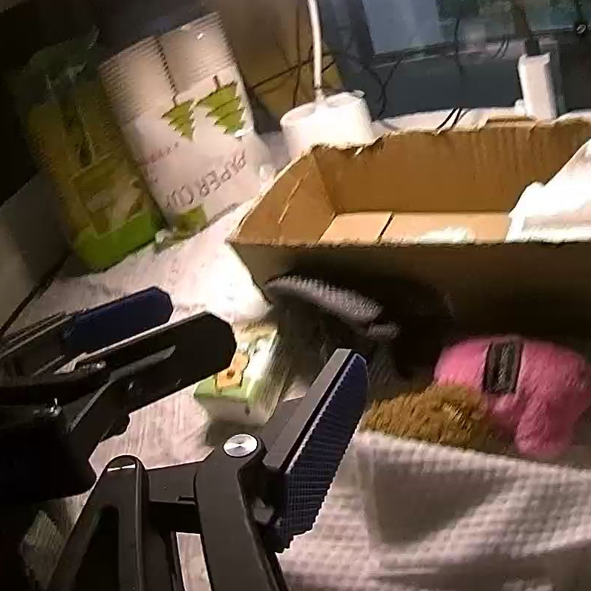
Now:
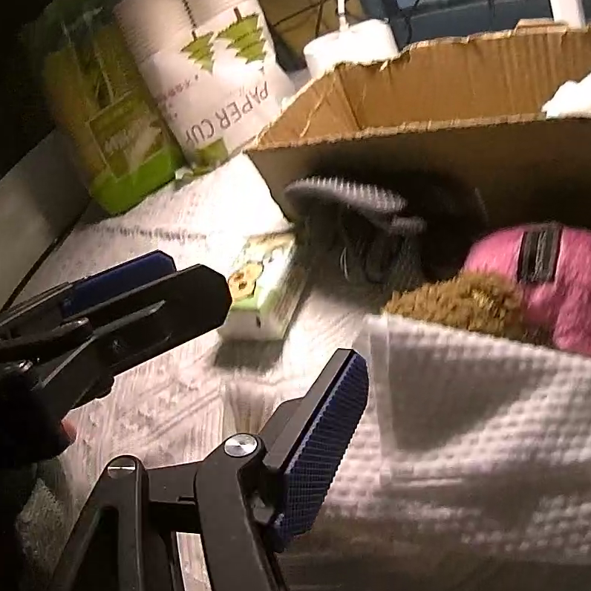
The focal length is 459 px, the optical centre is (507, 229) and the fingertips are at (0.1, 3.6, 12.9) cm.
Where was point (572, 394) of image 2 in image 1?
[530, 498]
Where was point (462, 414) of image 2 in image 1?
[436, 515]
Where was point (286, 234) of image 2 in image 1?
[269, 322]
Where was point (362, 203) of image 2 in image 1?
[340, 309]
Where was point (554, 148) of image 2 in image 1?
[518, 264]
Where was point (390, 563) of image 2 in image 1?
out of view
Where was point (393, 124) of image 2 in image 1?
[368, 219]
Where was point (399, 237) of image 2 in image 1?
[374, 341]
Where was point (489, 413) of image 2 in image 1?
[459, 514]
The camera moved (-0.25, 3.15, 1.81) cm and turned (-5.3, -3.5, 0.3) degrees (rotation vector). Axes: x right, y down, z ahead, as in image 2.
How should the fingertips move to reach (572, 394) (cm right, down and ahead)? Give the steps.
In image 1: (530, 498)
Lens distortion: too large to triangulate
Depth ≈ 13.0 cm
Right of the camera ≈ 1.9 cm
Down from the camera ≈ 4.9 cm
Offset = (right, down, depth) - fingertips = (1.9, 4.9, 13.0) - (0.1, 3.6, 12.9) = (1.8, 1.3, 0.1) cm
Between the fingers? maybe
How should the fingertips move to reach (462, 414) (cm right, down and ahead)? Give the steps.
In image 1: (436, 515)
Lens distortion: too large to triangulate
Depth ≈ 12.4 cm
Right of the camera ≈ -1.3 cm
Down from the camera ≈ 5.3 cm
Offset = (right, down, depth) - fingertips = (-1.3, 5.3, 12.4) - (0.1, 3.6, 12.9) = (-1.4, 1.7, -0.5) cm
Between the fingers? maybe
